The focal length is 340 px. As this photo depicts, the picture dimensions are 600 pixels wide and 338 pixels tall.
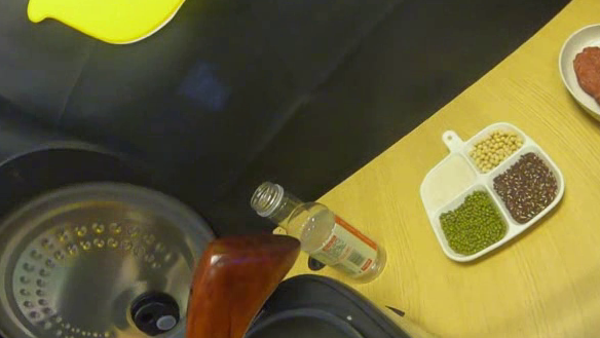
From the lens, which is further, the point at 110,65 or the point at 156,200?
the point at 110,65

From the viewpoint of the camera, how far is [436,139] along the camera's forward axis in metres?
0.502

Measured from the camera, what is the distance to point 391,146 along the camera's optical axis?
23.35 inches

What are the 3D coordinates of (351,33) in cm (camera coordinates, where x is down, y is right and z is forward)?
(-24.5, 9.5, 48.4)

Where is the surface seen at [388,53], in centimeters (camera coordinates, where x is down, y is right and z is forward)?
(-21.4, 15.5, 50.0)

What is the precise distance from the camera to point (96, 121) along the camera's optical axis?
541 millimetres

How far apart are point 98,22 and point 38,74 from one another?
0.591 ft

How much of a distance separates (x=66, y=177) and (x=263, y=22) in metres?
0.427

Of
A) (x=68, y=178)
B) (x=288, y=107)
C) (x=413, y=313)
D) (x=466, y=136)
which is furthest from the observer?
(x=288, y=107)

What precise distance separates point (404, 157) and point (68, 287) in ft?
1.684

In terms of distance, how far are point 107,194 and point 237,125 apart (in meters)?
0.416

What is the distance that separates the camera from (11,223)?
0.463ft

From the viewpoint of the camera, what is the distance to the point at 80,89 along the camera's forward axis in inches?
19.79

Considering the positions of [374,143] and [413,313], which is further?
[374,143]

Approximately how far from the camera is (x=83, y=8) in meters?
0.421

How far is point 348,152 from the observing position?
0.609 m

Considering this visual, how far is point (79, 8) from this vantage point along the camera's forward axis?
41.9 centimetres

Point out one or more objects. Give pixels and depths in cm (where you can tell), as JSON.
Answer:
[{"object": "glossy brown wooden spoon", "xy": [229, 303], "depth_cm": 8.8}, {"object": "pale wooden bench", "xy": [582, 291]}, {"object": "small clear glass bottle", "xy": [320, 233]}]
